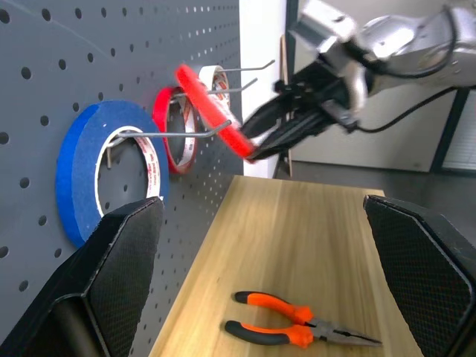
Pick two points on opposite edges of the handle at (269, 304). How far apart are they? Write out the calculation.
Actual span ≈ 8.8 cm
Endpoints: (236, 293), (311, 318)
Span in pixels = √((311 - 236)² + (318 - 293)²) = 79 px
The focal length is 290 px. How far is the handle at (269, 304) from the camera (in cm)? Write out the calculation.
Distance = focal length × actual span / span in pixels = 290 × 8.8 / 79 = 32.3 cm
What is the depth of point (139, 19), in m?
0.242
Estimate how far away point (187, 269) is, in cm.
37.8
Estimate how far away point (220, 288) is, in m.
0.362
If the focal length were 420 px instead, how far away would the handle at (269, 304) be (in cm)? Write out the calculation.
Distance = focal length × actual span / span in pixels = 420 × 8.8 / 79 = 46.8 cm
